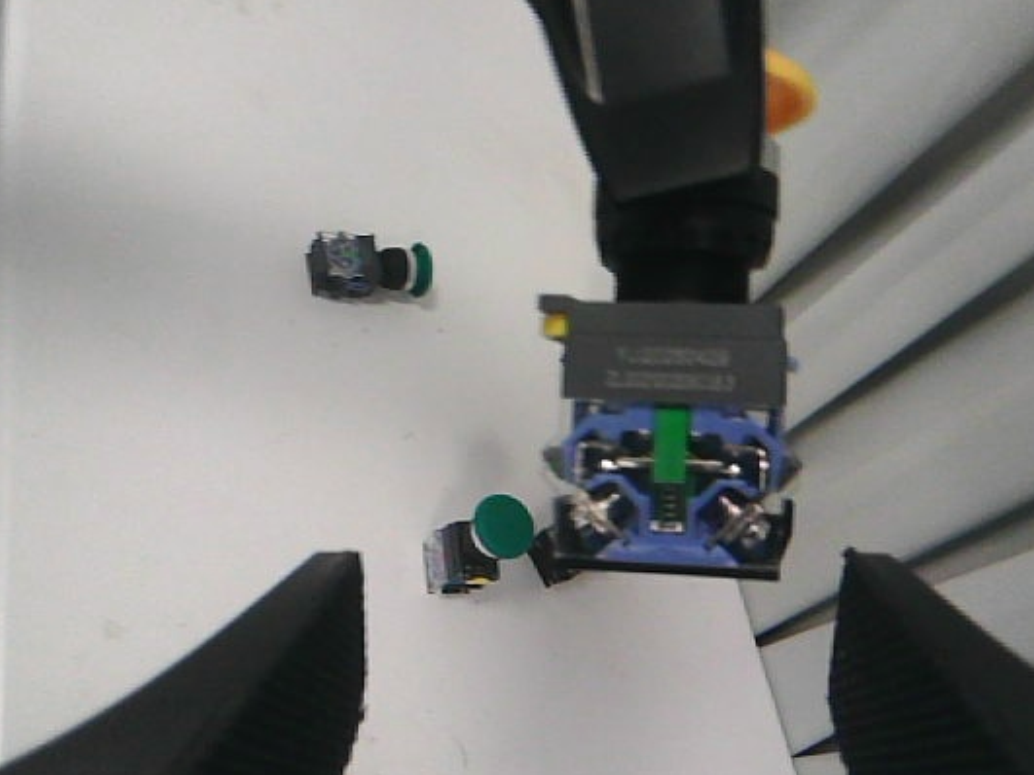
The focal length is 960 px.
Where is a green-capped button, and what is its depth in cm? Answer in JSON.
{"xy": [501, 518], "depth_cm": 55.2}
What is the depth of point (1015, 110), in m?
0.562
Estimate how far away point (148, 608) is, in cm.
49.2
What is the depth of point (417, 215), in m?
0.730
